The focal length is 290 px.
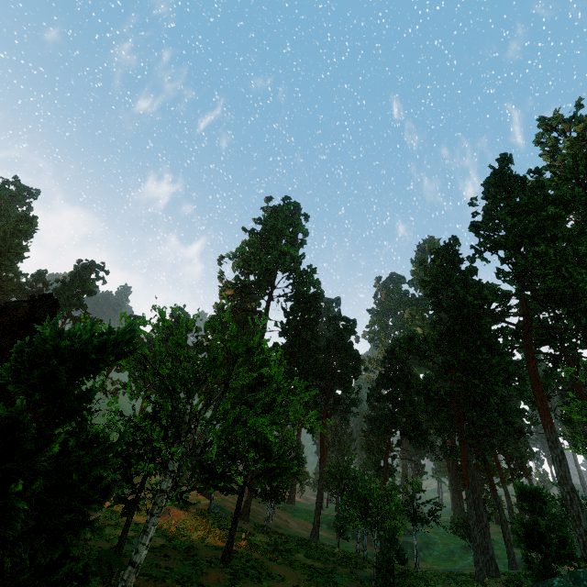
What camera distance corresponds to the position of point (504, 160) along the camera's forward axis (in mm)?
36719

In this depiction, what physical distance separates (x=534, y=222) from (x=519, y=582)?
30430mm

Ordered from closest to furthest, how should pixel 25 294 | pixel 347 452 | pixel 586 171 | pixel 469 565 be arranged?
1. pixel 586 171
2. pixel 469 565
3. pixel 25 294
4. pixel 347 452

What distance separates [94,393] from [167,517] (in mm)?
30572

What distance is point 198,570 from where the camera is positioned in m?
14.4

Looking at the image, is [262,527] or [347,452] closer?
[262,527]

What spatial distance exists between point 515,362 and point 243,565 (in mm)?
38806

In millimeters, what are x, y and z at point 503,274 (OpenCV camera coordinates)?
(22670, -2025, 31609)

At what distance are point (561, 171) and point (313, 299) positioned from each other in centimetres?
3797

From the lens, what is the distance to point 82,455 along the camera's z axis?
11.9ft

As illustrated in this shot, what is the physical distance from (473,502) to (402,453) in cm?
4529

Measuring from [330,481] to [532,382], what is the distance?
1075 inches

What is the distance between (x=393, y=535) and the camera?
1614 centimetres

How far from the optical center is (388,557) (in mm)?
15531

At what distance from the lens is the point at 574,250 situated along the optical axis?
2570 cm

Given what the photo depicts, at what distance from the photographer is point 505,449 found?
4875cm

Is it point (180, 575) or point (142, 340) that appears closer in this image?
point (180, 575)

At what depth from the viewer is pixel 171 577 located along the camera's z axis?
44.2 feet

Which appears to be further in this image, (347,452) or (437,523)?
(347,452)

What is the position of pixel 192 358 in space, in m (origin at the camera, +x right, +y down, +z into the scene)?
(-4.01, 2.56, 11.61)

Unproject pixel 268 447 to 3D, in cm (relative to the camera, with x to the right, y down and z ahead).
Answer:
(-145, 886, 1692)

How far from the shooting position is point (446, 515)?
6944 centimetres

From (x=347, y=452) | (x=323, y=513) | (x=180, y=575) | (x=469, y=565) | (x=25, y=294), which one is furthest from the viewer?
(x=347, y=452)
